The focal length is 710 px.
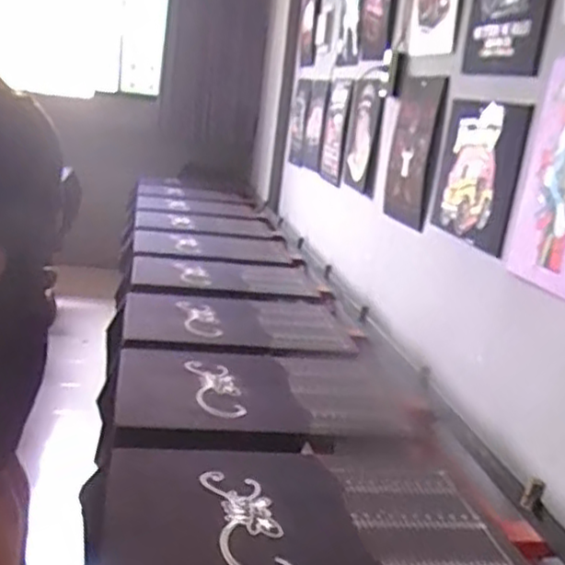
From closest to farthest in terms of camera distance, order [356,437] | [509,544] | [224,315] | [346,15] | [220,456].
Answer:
1. [509,544]
2. [220,456]
3. [356,437]
4. [224,315]
5. [346,15]

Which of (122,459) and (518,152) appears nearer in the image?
(122,459)

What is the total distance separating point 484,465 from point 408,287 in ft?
2.686

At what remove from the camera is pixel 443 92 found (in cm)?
176.2

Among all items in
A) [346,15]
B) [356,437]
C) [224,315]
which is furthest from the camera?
[346,15]

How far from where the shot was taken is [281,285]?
7.659 ft

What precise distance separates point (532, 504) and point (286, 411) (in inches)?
19.02

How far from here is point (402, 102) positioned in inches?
77.67

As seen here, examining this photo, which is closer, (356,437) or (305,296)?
(356,437)

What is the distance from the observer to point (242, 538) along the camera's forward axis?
98.0 cm

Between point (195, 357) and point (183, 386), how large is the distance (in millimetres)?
168

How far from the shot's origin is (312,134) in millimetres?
2929

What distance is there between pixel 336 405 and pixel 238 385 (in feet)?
0.684

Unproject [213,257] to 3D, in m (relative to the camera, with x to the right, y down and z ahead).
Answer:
(-0.245, -0.089, 2.530)

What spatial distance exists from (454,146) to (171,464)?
970mm

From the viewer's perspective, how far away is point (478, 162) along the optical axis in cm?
156.9

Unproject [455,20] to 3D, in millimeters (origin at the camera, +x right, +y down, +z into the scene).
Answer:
(406, -614, 1725)

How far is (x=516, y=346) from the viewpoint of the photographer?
4.679ft

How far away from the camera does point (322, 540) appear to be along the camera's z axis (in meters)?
1.001

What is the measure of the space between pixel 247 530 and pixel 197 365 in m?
0.599

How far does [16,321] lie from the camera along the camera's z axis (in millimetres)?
1433

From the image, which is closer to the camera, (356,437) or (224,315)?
(356,437)

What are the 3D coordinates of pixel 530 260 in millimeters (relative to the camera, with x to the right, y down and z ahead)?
(461, -39, 1355)
